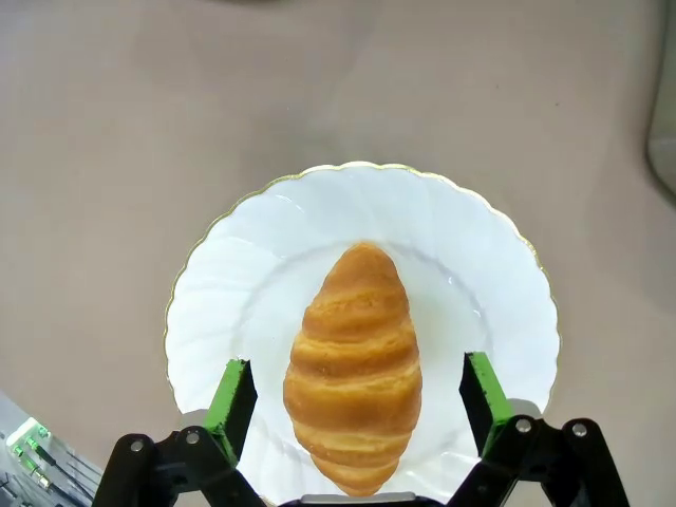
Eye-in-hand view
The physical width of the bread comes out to 65 mm.
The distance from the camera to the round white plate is 193 mm.
